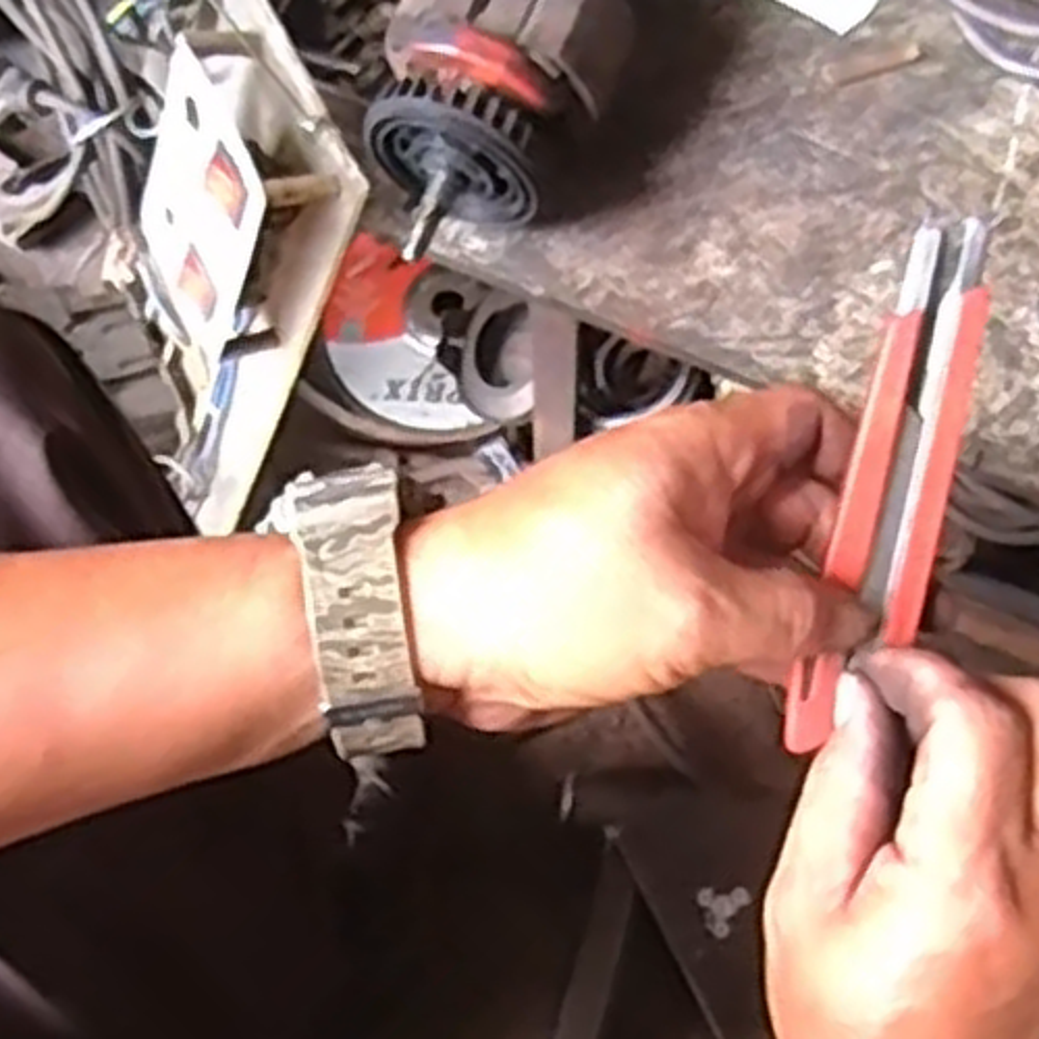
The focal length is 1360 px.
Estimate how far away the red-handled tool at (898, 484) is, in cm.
38.2
